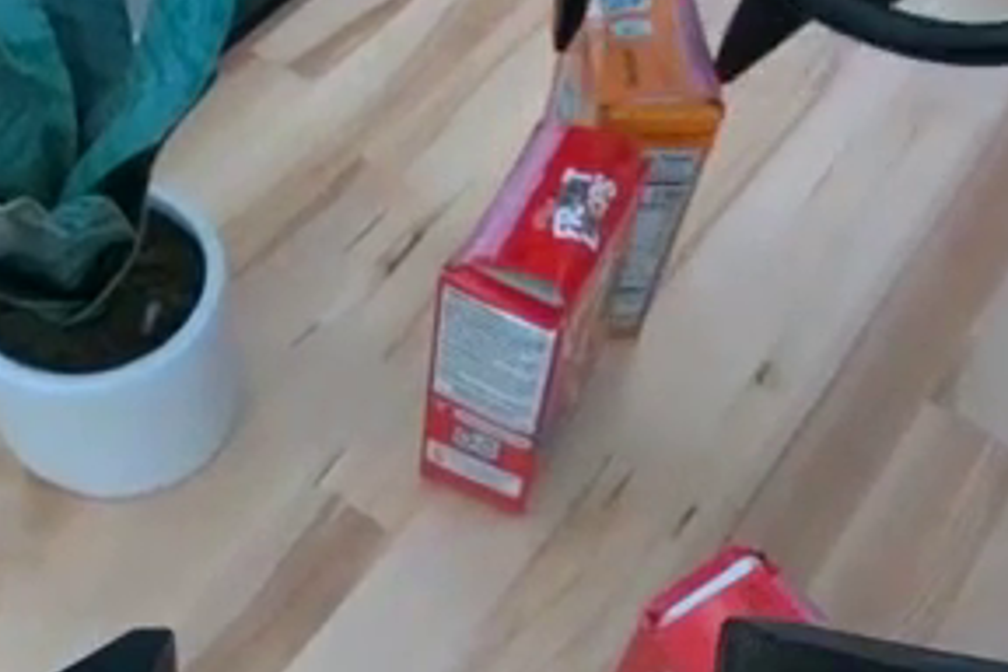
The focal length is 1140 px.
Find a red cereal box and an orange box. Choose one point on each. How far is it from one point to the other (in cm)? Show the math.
Red cereal box: at (526, 274), depth ≈ 32.9 cm
Orange box: at (635, 82), depth ≈ 36.5 cm
Offset in the image plane ≈ 8.0 cm
Depth offset = 36.5 - 32.9 = 3.6 cm
Distance = sqrt(offset in the image plane^2 + depth offset^2) = sqrt(8.0^2 + 3.6^2) = 8.8 cm
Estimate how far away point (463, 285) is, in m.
0.334
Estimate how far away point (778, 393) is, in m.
0.457
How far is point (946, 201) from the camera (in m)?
0.506
